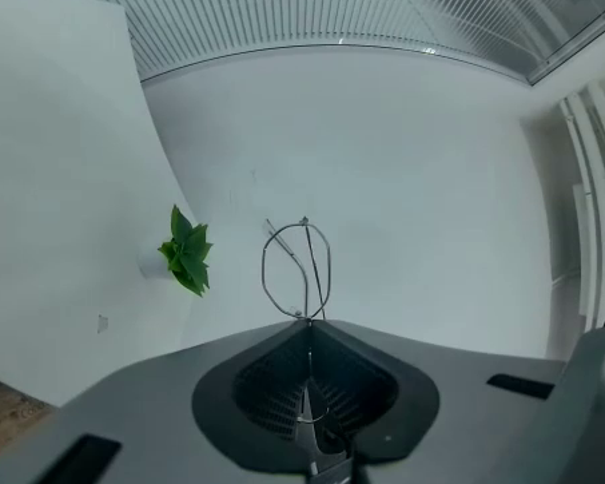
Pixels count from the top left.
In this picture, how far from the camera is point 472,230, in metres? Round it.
Roughly 0.65 metres.
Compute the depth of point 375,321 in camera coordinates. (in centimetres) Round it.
Approximately 67 centimetres.
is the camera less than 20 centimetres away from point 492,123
nope
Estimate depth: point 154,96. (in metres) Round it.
Approximately 0.47 metres.
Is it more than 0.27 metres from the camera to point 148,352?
yep
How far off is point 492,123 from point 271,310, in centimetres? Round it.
116 centimetres or so.
